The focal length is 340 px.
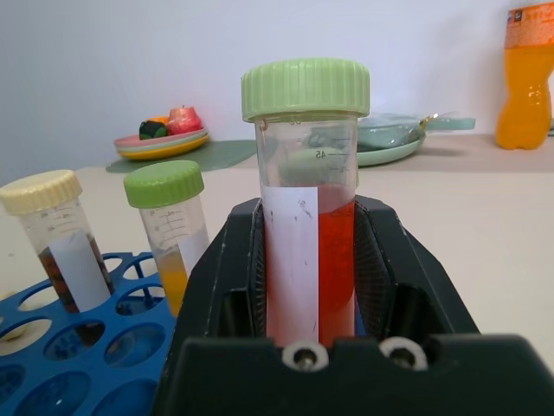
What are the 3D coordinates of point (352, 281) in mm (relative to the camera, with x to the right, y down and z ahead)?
(22, 20, 92)

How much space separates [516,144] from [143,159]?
2.155ft

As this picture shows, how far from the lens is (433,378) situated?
5.2 cm

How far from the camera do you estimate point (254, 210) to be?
0.298 feet

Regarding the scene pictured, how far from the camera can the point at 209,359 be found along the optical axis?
0.06 metres

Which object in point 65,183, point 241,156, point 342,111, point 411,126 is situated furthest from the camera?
point 241,156

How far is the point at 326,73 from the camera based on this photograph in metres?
0.07

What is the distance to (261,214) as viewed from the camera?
0.304ft

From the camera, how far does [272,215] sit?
8.6 centimetres

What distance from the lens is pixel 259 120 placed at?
86mm

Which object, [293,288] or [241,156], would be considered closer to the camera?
[293,288]

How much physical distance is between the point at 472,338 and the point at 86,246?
18.5cm

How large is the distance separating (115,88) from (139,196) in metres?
0.78

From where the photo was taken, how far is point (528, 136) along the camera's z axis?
0.45 meters

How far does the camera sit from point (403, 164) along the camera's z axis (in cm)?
46.3

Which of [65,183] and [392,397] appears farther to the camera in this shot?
[65,183]

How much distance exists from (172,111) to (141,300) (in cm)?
62.6

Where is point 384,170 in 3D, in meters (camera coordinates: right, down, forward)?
(0.148, -0.049, 0.452)

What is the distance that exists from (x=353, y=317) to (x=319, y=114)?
5.8 centimetres

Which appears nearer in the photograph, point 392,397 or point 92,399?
point 392,397

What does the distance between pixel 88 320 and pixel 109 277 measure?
0.03m

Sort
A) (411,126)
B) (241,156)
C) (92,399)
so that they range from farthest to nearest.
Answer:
(241,156)
(411,126)
(92,399)

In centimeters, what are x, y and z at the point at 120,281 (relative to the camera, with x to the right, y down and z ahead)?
(-9.4, 4.6, 21.1)
